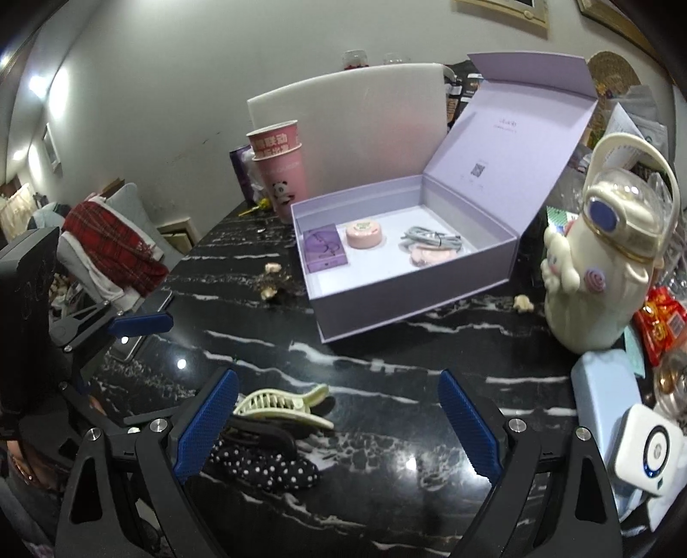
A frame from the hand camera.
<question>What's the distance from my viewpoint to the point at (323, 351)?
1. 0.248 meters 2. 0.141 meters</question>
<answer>1. 0.248 meters</answer>
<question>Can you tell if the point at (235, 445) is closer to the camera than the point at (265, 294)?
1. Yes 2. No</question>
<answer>1. Yes</answer>
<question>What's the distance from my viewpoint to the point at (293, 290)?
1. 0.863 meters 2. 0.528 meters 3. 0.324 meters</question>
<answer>3. 0.324 meters</answer>
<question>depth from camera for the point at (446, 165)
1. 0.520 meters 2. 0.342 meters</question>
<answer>2. 0.342 meters</answer>
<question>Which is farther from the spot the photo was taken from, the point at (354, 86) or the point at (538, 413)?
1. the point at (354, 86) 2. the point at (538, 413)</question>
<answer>1. the point at (354, 86)</answer>
